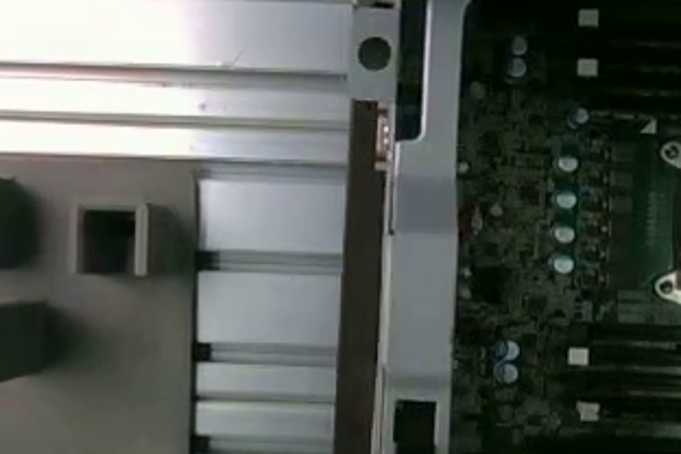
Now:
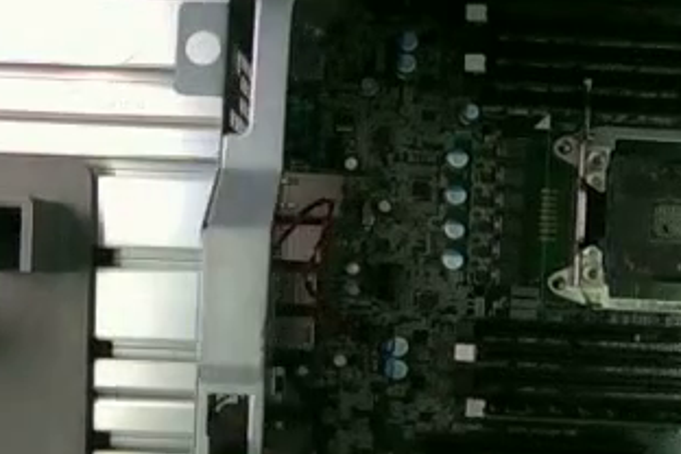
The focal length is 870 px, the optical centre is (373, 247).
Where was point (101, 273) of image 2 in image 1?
[203, 277]
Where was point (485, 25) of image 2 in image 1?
[596, 29]
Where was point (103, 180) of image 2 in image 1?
[204, 183]
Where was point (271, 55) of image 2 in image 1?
[443, 61]
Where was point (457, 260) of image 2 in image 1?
[567, 264]
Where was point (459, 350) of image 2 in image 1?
[572, 354]
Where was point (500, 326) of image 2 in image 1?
[609, 330]
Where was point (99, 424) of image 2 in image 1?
[200, 428]
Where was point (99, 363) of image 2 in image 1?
[201, 367]
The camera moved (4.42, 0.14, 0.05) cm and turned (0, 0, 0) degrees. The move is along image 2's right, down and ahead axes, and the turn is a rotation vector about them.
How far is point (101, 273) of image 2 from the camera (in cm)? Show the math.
Match in image 1: (203, 277)
Lens distortion: small
Corrected for the turn = (203, 277) rotated by (0, 0, 0) degrees = (203, 277)
Disparity in x = 203 - 101 = 102 px
Pixels from centre = 203 - 373 = -170 px
Depth = (focal length * move right - pixels from centre * move ahead) / disparity = (870 * 4.42 - (-170) * 0.05) / 102 = (3845.4 - (-8.5)) / 102 = 3853.9 / 102 = 37.8 cm
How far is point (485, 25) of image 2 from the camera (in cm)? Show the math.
Match in image 1: (596, 29)
Lens distortion: small
Corrected for the turn = (596, 29) rotated by (0, 0, 0) degrees = (596, 29)
Disparity in x = 596 - 485 = 111 px
Pixels from centre = 596 - 373 = 223 px
Depth = (focal length * move right - pixels from centre * move ahead) / disparity = (870 * 4.42 - 223 * 0.05) / 111 = (3845.4 - 11.15) / 111 = 3834.25 / 111 = 34.5 cm
